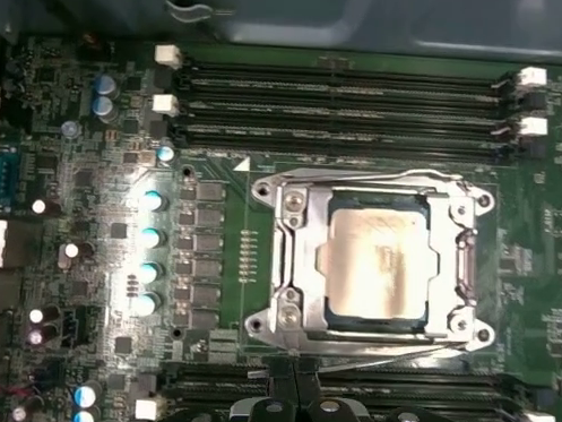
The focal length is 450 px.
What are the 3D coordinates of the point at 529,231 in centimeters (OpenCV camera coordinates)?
(10.6, 0.9, 19.5)

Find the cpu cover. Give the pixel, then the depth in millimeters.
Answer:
(466, 258), 186 millimeters

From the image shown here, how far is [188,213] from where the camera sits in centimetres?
18.3

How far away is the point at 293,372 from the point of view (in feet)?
0.468

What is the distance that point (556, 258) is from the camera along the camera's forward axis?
19.5cm

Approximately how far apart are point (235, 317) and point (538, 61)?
172mm

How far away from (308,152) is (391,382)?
10.0 cm

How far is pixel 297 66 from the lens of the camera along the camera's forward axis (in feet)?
0.620

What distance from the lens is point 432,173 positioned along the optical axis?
19.0 centimetres

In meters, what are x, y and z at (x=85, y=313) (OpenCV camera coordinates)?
(-0.079, 0.042, 0.178)

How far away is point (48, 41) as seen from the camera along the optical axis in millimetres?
186

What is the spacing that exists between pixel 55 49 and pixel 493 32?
181 mm

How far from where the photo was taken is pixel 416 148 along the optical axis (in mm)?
192

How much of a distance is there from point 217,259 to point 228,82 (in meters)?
0.075

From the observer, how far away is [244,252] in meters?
0.184
